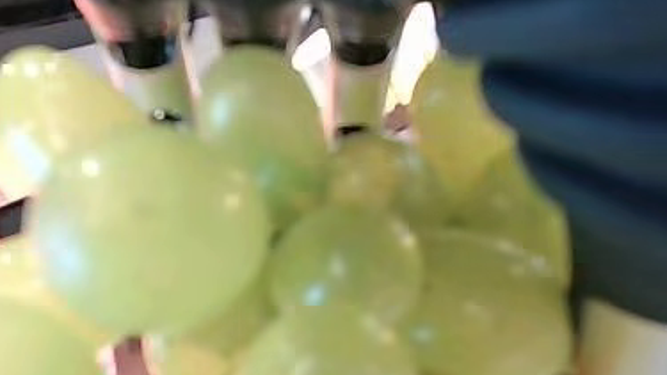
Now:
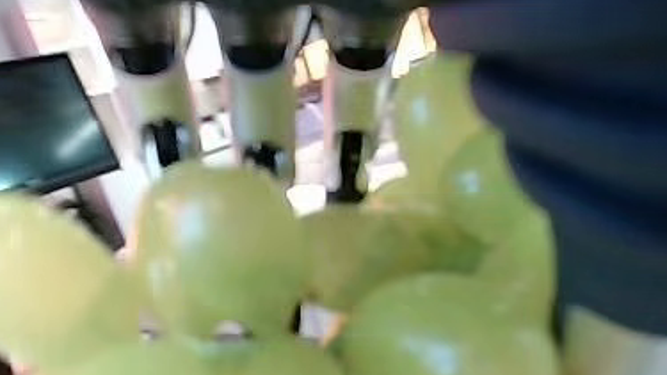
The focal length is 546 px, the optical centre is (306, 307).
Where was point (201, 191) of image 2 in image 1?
moved
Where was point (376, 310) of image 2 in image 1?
moved
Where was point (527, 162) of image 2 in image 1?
on the gripper
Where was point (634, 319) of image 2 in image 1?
on the gripper
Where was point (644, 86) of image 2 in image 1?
on the gripper
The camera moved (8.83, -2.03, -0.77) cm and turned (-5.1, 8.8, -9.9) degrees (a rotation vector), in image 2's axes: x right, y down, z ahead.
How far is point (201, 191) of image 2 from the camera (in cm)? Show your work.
Same point in image 1: it moved, so can't triangulate
Estimated depth ≈ 7.8 cm
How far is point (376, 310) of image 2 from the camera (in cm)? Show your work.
Same point in image 1: it moved, so can't triangulate
Estimated depth ≈ 8.0 cm
